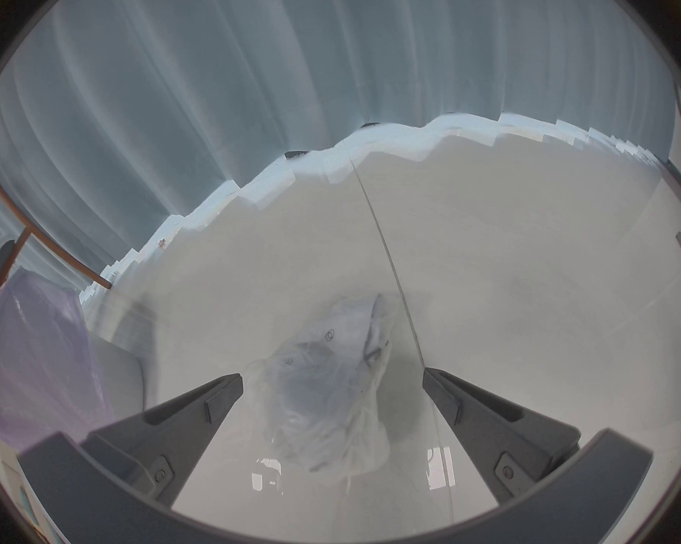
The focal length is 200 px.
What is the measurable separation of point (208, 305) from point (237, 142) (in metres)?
0.297

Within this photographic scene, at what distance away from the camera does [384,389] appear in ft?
0.456

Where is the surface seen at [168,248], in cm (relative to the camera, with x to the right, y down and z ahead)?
(-41.3, -6.0, 37.9)

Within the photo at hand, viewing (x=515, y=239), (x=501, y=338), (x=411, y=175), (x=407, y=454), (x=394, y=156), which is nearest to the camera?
(x=407, y=454)

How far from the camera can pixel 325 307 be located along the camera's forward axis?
0.196m

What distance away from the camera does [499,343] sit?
0.131 metres

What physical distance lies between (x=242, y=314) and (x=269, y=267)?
0.071 meters

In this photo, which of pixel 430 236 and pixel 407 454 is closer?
pixel 407 454

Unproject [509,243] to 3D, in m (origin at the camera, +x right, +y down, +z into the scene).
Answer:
(0.186, -0.033, 0.176)

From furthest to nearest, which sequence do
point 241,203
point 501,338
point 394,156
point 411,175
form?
point 241,203 → point 394,156 → point 411,175 → point 501,338

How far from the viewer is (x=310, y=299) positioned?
0.206 metres

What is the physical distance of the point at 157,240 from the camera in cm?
43.0

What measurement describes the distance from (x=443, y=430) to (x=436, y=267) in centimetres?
14.6

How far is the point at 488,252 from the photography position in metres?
0.179

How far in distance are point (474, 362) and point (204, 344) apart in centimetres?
28.2

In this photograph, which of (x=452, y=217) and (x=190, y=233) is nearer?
(x=452, y=217)

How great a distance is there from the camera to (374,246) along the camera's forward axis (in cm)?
22.4

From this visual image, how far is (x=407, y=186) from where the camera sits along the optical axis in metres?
0.272

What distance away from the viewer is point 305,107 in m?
0.286

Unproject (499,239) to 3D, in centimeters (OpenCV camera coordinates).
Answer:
(17.7, -3.8, 18.3)

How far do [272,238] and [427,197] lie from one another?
229 millimetres

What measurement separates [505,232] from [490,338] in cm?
12.9

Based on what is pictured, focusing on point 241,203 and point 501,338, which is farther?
point 241,203
